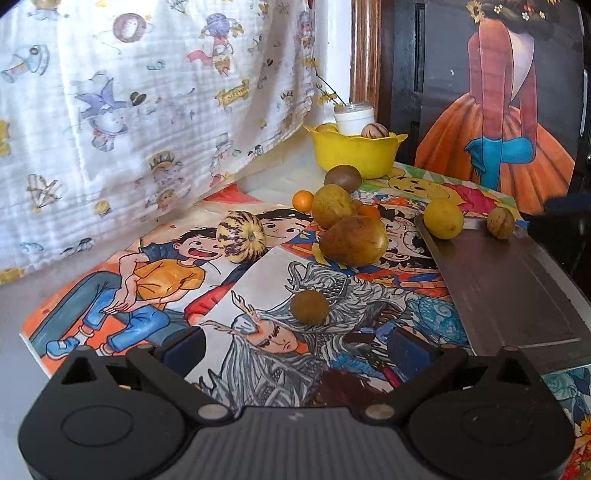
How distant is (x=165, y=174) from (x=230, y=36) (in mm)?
194

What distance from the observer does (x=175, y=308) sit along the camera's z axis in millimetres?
224

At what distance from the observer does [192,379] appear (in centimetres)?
15.3

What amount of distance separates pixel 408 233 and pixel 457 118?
2.088 feet

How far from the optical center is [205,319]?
0.693ft

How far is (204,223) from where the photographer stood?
365 mm

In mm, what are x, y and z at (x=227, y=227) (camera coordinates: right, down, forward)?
(-64, -12, 263)

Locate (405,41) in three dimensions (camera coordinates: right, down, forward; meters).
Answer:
(0.343, -0.638, 0.689)

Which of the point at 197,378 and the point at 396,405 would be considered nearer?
the point at 396,405

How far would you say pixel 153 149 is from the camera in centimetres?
24.9

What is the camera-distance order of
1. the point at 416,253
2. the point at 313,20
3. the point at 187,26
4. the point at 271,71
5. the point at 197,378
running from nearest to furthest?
the point at 197,378
the point at 187,26
the point at 416,253
the point at 271,71
the point at 313,20

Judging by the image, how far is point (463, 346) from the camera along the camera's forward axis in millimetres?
187

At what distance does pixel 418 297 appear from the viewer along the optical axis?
242 millimetres

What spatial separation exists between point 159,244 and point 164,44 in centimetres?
22.6

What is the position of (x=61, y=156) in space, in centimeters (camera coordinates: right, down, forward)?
(-19.0, -7.2, 16.6)

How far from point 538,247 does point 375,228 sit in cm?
28.1

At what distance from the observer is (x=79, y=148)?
0.585ft

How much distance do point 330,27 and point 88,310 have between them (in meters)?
0.78

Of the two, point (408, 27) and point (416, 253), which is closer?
point (416, 253)

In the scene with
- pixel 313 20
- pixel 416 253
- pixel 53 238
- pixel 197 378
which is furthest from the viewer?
pixel 313 20

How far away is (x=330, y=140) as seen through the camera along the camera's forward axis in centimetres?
51.7

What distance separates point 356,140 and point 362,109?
0.08 meters

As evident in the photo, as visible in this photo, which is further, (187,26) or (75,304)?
(187,26)
